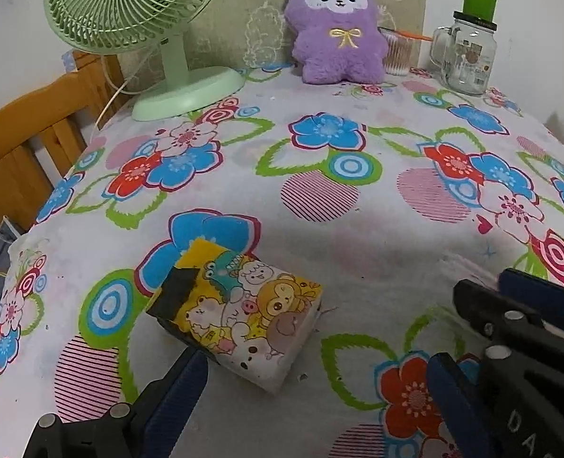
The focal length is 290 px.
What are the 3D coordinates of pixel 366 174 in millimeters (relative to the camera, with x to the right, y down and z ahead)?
(64, -43, 216)

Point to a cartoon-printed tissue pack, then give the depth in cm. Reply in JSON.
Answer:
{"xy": [242, 319], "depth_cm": 11.8}

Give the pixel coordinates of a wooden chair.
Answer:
[5,153]

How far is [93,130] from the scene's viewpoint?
346mm

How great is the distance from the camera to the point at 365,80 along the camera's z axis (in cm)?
36.4

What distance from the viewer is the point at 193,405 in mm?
90

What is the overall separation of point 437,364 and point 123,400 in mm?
148

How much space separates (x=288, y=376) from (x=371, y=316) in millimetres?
51

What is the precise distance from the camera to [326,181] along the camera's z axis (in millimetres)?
213

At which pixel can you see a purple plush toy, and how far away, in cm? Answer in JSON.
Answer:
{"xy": [336, 30], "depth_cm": 32.7}

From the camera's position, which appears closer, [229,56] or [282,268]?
[282,268]

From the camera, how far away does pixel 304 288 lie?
0.414 ft

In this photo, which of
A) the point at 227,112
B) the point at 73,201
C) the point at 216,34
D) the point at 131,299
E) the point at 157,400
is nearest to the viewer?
the point at 157,400

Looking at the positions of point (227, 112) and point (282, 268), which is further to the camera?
point (227, 112)

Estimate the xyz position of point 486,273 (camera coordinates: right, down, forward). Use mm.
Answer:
(123, 23, 144)

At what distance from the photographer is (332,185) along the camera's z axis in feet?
0.684

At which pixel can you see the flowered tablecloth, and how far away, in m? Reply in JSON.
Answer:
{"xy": [312, 205], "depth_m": 0.196}

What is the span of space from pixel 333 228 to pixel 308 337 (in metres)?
0.073

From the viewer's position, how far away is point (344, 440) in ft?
0.318

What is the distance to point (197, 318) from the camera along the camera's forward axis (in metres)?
0.120

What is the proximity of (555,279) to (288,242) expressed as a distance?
18.9 centimetres

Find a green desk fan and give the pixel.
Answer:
(142, 11)
